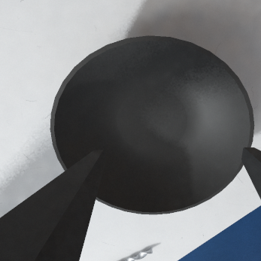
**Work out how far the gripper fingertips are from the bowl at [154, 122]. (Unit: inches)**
approximately 2.7 in

